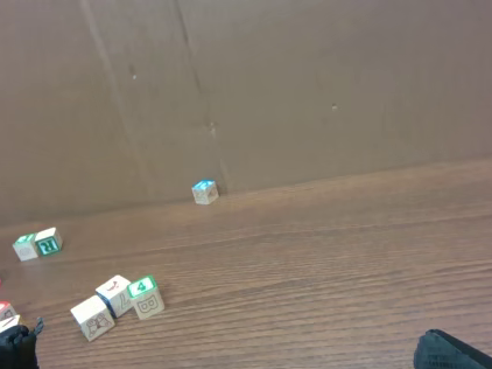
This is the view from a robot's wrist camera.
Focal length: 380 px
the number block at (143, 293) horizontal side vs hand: left
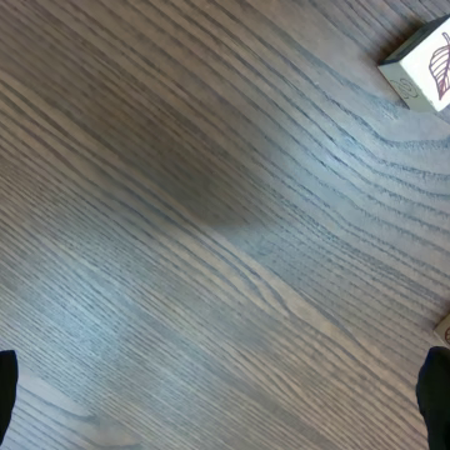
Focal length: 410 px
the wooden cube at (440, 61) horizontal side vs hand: right
